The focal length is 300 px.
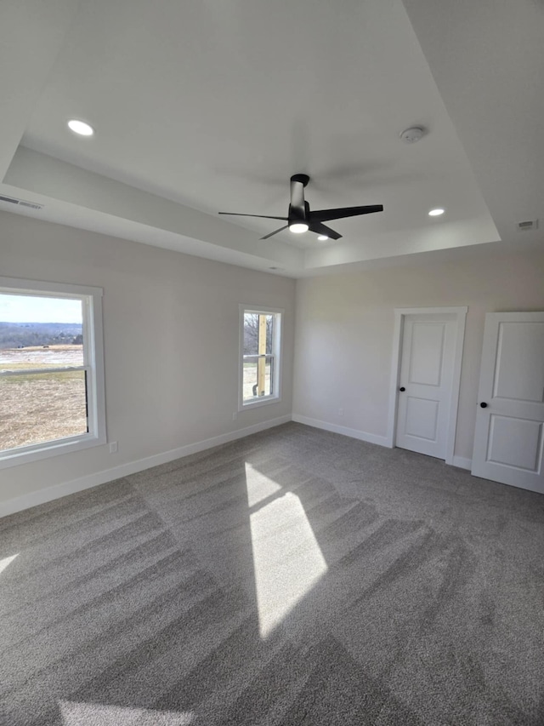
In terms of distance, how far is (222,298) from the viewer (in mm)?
4398

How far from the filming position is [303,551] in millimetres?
2434

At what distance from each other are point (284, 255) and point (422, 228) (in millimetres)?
1785

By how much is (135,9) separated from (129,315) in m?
2.63

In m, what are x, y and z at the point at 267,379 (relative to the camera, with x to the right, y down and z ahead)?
(-0.09, 0.29, 5.56)

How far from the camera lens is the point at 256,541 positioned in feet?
8.34

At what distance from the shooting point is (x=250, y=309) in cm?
487

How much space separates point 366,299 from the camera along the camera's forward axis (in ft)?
15.6

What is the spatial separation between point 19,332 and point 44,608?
88.8 inches

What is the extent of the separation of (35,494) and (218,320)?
2.82m

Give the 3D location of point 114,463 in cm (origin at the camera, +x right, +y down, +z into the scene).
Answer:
(-182, 115, 351)

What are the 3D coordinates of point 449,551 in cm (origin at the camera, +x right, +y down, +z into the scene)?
(144, 152, 247)

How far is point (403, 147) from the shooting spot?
6.91 ft

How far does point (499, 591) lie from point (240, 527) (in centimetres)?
195

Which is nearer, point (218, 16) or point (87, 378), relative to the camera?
point (218, 16)

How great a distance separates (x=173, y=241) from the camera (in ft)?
11.1

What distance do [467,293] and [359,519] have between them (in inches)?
120

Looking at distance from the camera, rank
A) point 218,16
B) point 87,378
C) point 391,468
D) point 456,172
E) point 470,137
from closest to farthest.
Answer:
point 218,16 → point 470,137 → point 456,172 → point 87,378 → point 391,468

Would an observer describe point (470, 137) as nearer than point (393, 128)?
Yes

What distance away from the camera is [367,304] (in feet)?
15.6

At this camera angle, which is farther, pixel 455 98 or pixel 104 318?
pixel 104 318

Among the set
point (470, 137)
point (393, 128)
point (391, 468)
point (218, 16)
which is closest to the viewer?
point (218, 16)

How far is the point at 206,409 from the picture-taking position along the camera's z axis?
14.5 feet
